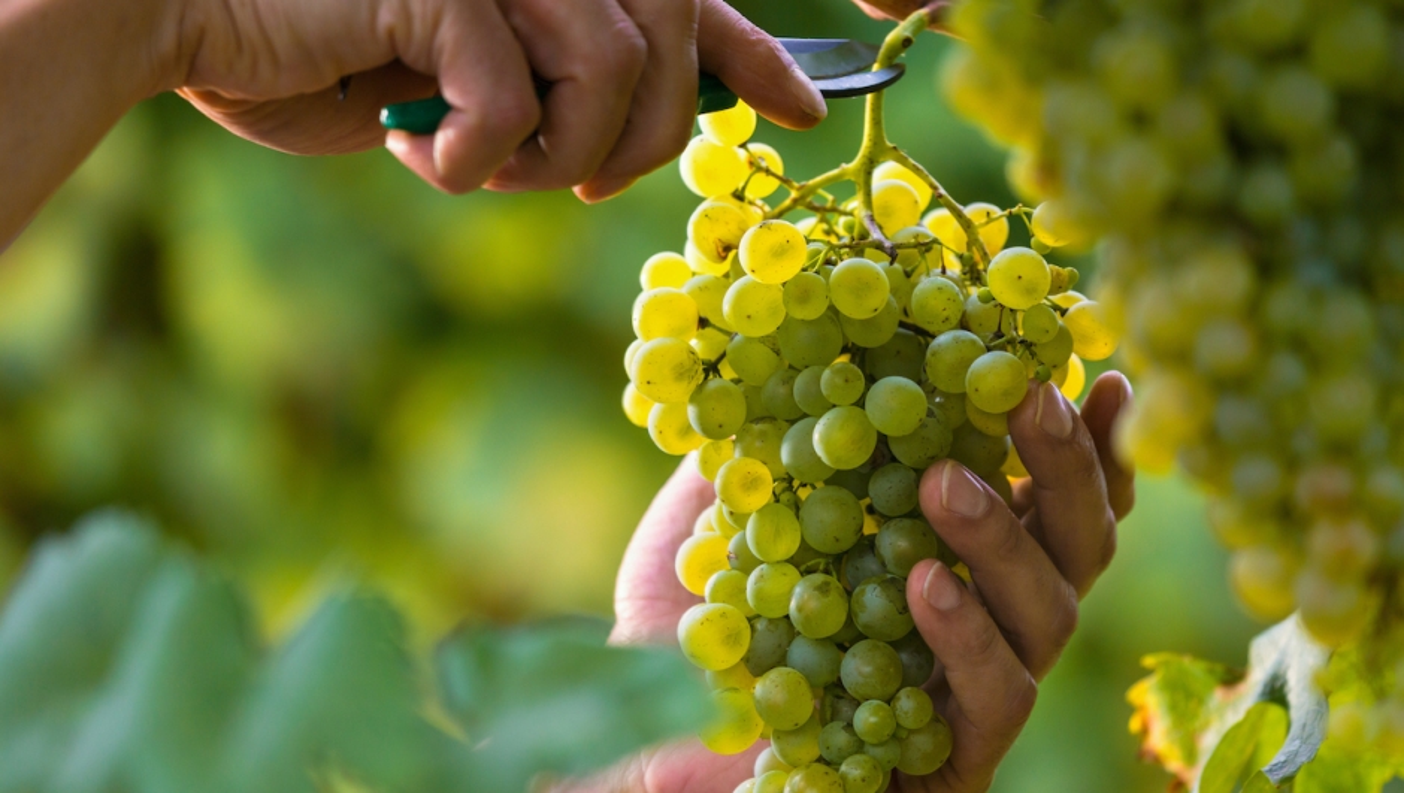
Q1. Looking at this photo, what's the depth of the grape stem?
1. 61.2 centimetres
2. 38.9 centimetres
3. 151.7 centimetres
4. 96.4 centimetres
A1. 2

Q2. Looking at this photo, what's the depth of the pruning shears?
1. 39.2 centimetres
2. 72.9 centimetres
A2. 1

